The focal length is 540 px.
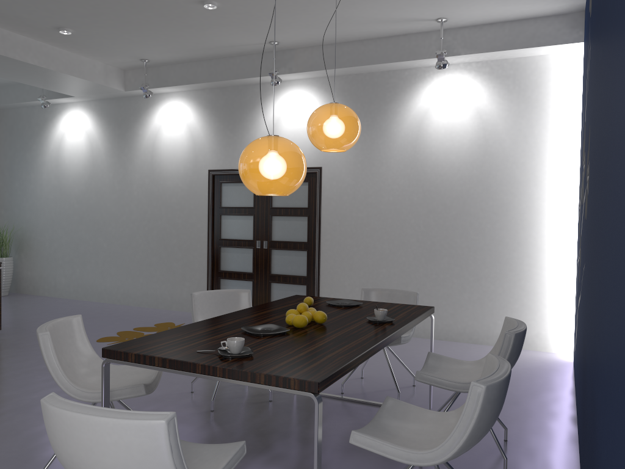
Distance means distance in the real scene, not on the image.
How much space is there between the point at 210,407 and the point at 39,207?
6.65m

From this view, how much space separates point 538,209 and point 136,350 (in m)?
4.75

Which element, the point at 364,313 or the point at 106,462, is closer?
the point at 106,462

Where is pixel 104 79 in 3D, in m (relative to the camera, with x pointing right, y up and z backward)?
(-2.90, 2.16, -7.54)

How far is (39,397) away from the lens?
4.15m

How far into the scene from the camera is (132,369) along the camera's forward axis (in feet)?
10.7

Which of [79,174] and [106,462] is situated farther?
[79,174]

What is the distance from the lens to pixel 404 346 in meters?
6.00

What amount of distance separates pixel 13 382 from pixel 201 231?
3.61m

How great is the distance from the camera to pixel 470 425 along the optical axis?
2072mm

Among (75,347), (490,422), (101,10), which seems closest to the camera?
(490,422)

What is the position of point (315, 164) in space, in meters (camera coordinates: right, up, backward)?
(0.04, 0.90, -6.97)

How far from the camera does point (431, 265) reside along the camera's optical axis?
20.9ft

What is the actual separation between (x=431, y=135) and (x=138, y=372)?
442 centimetres

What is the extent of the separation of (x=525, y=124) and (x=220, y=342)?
459 centimetres

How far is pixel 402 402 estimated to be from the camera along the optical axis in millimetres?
2679

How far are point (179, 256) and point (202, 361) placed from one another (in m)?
5.77

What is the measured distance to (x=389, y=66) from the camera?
635 centimetres

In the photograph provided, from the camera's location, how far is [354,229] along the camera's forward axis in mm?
6764

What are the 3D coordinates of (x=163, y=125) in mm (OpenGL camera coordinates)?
(-2195, 1609, -7994)

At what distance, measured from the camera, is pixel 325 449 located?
10.9 ft

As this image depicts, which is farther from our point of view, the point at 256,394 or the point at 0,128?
the point at 0,128

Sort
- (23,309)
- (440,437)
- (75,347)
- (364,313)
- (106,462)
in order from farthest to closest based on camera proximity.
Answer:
(23,309) > (364,313) > (75,347) > (440,437) > (106,462)
